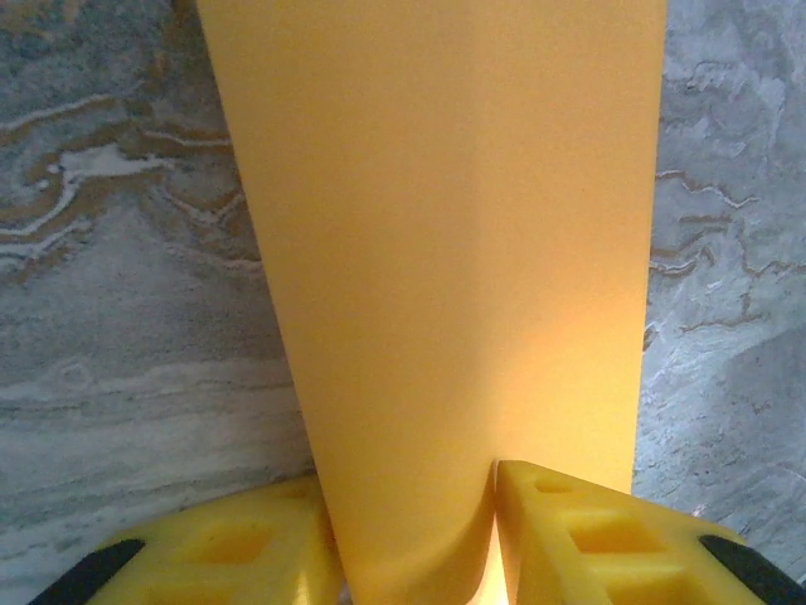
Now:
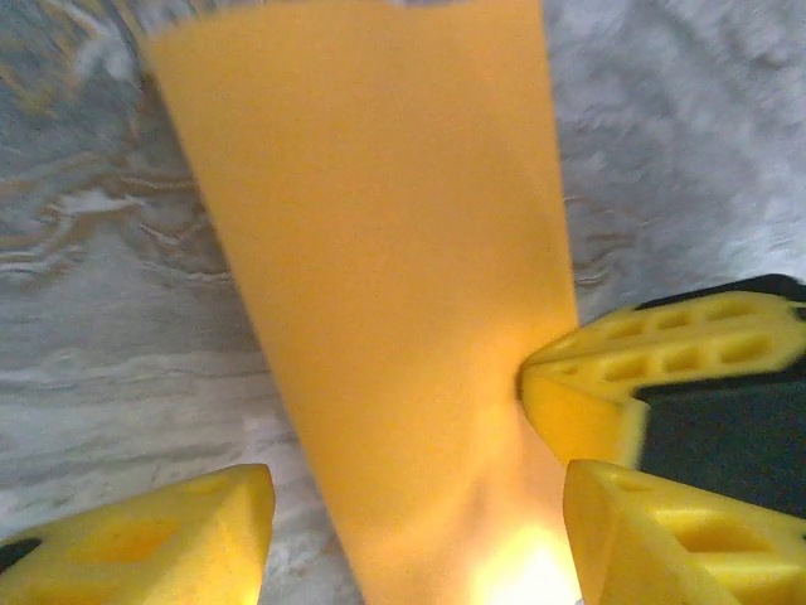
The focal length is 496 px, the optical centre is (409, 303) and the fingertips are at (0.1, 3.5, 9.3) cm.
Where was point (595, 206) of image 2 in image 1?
[692, 182]
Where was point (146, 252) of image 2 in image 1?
[174, 232]
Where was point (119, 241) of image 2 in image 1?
[138, 216]
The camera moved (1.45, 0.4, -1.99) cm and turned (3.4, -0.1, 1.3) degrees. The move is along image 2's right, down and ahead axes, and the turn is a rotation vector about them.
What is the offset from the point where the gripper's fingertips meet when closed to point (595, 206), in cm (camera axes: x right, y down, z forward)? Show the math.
Match in image 1: (692, 182)
Lens distortion: small
With the camera's turn undone = (692, 182) rotated by (-3.4, 0.1, -1.3) degrees = (687, 206)
Parallax in x = 687 - 595 = 92 px
Pixels from centre = 687 - 409 = 278 px
Depth = (focal length * move right - pixels from centre * move ahead) / parallax = (496 * 1.45 - 278 * (-1.99)) / 92 = (719.2 - (-553.22)) / 92 = 1272.42 / 92 = 13.8 cm
Right of the camera = (x - centre x) * depth / focal length = (595 - 409) * 13.8 / 496 = 5.2 cm
Down from the camera = (y - centre y) * depth / focal length = (206 - 303) * 13.8 / 496 = -2.7 cm
From the fingertips = (right, down, depth) - fingertips = (5.2, -2.7, 13.8) - (0.1, 3.5, 9.3) = (5.1, -6.2, 4.5) cm
Would the fingertips close on that exact spot? no
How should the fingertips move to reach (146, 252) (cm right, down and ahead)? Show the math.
Match in image 1: (174, 232)
Lens distortion: small
With the camera's turn undone = (174, 232) rotated by (-3.4, 0.1, -1.3) degrees = (175, 267)
Parallax in x = 175 - 146 = 29 px
Pixels from centre = 175 - 409 = -234 px
Depth = (focal length * move right - pixels from centre * move ahead) / parallax = (496 * 1.45 - (-234) * (-1.99)) / 29 = (719.2 - 465.66) / 29 = 253.54 / 29 = 8.7 cm
Right of the camera = (x - centre x) * depth / focal length = (146 - 409) * 8.7 / 496 = -4.6 cm
Down from the camera = (y - centre y) * depth / focal length = (252 - 303) * 8.7 / 496 = -0.9 cm
From the fingertips = (right, down, depth) - fingertips = (-4.6, -0.9, 8.7) - (0.1, 3.5, 9.3) = (-4.7, -4.4, -0.6) cm
Would the fingertips close on that exact spot? no
